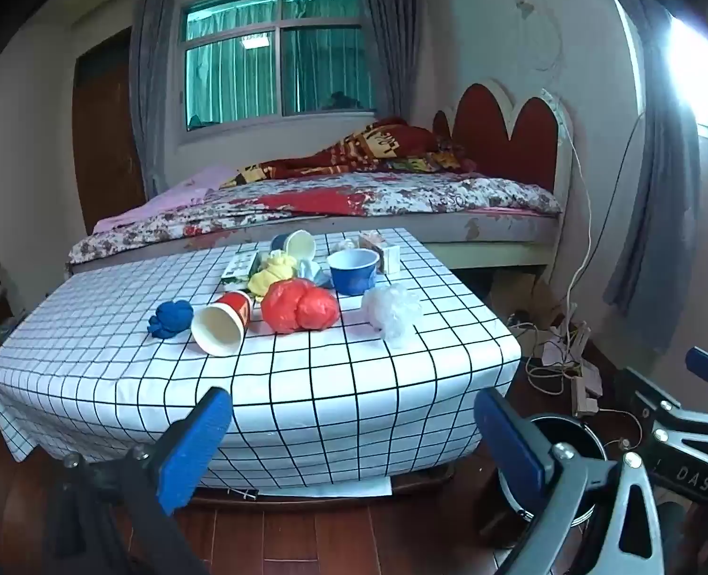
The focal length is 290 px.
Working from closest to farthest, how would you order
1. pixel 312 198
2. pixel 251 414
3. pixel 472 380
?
pixel 251 414 < pixel 472 380 < pixel 312 198

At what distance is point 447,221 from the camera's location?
84.9cm

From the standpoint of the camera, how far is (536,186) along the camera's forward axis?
2.947ft

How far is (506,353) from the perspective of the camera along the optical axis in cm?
31.1

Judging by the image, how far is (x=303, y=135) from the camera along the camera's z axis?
195.2 cm

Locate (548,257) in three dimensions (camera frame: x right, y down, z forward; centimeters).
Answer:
(79.4, -13.6, 99.0)

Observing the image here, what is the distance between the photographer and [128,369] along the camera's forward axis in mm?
296

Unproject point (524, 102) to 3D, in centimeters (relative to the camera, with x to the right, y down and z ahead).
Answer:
(76.4, -85.1, 94.0)

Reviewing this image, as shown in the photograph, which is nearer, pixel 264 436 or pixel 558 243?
pixel 264 436

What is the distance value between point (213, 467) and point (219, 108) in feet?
7.894

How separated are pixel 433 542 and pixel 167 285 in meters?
0.786

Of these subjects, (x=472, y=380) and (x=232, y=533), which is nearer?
(x=472, y=380)

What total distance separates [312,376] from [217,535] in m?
0.513

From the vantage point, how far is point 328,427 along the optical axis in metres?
0.295

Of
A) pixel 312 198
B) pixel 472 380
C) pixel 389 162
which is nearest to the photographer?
pixel 472 380

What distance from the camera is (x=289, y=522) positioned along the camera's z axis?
1.488ft

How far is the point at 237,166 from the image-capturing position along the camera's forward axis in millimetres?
1948

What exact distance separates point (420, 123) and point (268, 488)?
2382mm

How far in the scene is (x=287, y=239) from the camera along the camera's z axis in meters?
0.542

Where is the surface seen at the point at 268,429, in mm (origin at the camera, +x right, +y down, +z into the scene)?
(-95, 156, 282)

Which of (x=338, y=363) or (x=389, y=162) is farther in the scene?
(x=389, y=162)

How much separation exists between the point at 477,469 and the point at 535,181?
1.110 meters

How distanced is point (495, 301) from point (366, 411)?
97.2cm
